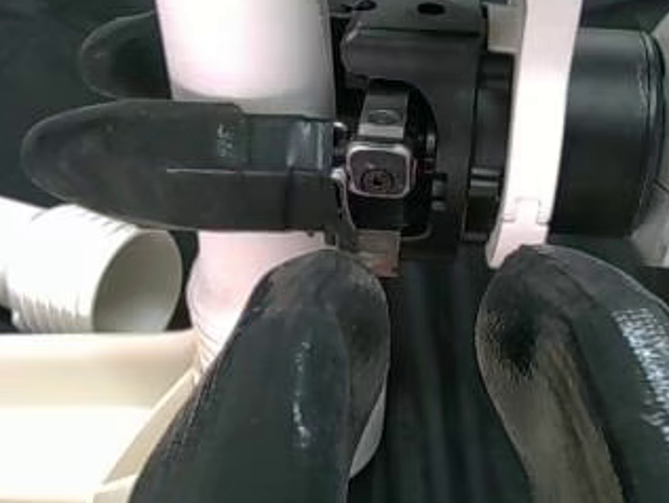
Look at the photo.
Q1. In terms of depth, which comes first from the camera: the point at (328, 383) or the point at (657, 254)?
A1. Should be the point at (328, 383).

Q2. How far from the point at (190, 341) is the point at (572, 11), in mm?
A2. The distance is about 133 millimetres.

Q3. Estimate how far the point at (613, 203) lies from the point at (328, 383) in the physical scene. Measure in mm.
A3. They're about 124 millimetres apart.

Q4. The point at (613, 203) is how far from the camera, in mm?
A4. Somewhere near 176 millimetres.

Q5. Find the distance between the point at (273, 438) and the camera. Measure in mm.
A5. 63 millimetres.

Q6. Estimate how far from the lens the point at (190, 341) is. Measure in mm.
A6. That's 232 millimetres.

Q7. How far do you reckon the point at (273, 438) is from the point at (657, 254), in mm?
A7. About 140 millimetres apart.

